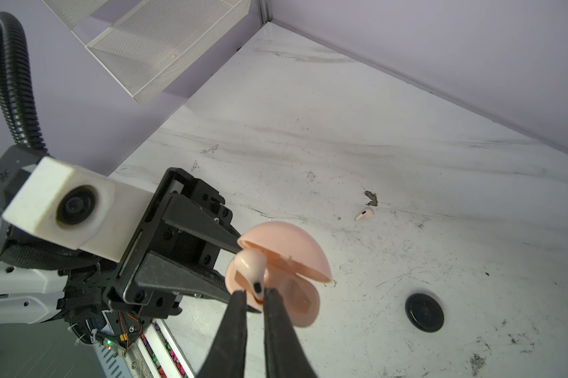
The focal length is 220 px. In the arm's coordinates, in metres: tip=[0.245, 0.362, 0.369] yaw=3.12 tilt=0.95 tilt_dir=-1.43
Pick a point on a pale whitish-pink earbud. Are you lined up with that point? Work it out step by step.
Pale whitish-pink earbud: pixel (250, 259)
Going straight down, the gripper lands at: (294, 298)
Error right in the image ≈ -0.003 m
Error up in the image ≈ 0.016 m
Image right, in the arm's axes = (cos(yaw), sin(yaw)) = (cos(3.12), sin(3.12)) = (-1.000, 0.022)
Image up, in the arm's axes = (-sin(yaw), cos(yaw)) = (-0.022, -1.000)
Move = error right * image right + error up * image up = -0.003 * (-1.000, 0.022) + 0.016 * (-0.022, -1.000) = (0.003, -0.016) m
Goal = tip + move = (0.245, 0.362) + (0.003, -0.016) = (0.248, 0.346) m
Distance to move = sqrt(0.003^2 + (-0.016)^2) = 0.016 m
Lined up (within 0.02 m)? 0.016 < 0.02, so yes
